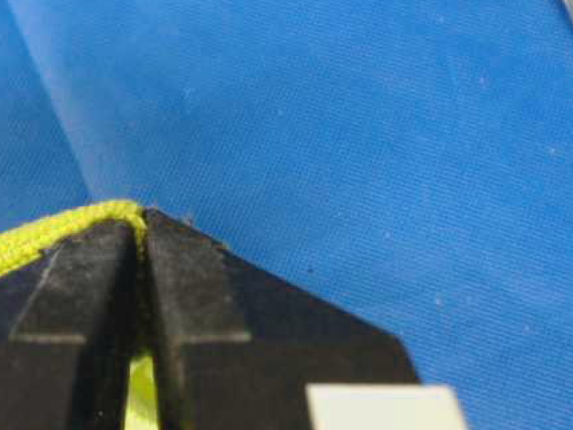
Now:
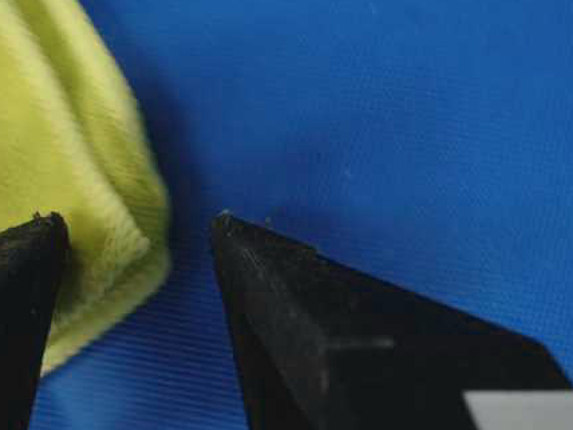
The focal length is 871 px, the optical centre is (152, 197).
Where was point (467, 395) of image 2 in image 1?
on the gripper
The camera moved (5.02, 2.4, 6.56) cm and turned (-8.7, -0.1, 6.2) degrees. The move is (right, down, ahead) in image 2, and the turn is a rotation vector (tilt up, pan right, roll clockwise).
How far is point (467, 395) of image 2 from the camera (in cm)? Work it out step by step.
In image 1: it moves with the camera, so can't triangulate
Estimated depth ~ 7.7 cm
